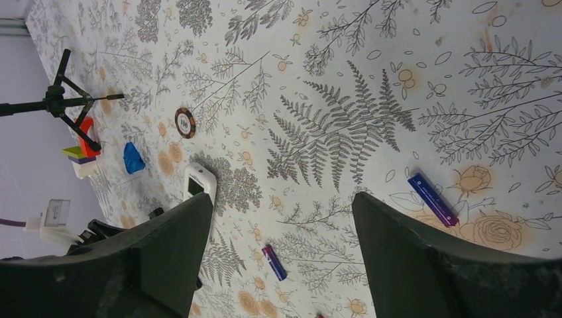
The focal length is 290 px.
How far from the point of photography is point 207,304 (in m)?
0.490

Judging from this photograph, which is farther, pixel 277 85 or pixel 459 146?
pixel 277 85

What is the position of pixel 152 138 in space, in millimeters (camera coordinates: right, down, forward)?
(-200, -36, 434)

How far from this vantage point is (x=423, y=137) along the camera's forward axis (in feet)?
0.661

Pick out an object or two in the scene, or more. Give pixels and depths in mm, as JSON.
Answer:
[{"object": "blue blob", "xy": [133, 159], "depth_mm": 468}]

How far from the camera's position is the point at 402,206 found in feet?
0.743

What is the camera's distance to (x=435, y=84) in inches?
7.38

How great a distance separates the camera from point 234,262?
0.398 meters

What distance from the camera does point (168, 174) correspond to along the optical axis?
1.435 ft

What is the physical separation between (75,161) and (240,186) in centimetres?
46.0

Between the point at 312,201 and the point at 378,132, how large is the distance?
96mm

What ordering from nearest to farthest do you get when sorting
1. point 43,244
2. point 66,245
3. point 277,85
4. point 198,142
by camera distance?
point 277,85
point 198,142
point 66,245
point 43,244

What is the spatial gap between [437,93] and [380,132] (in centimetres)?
4.8

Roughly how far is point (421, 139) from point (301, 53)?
117 millimetres

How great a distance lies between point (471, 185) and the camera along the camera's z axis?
19.2 cm

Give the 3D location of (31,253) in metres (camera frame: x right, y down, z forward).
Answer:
(-0.588, 0.213, 0.661)

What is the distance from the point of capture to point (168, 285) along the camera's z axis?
0.095 meters

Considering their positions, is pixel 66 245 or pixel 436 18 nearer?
pixel 436 18
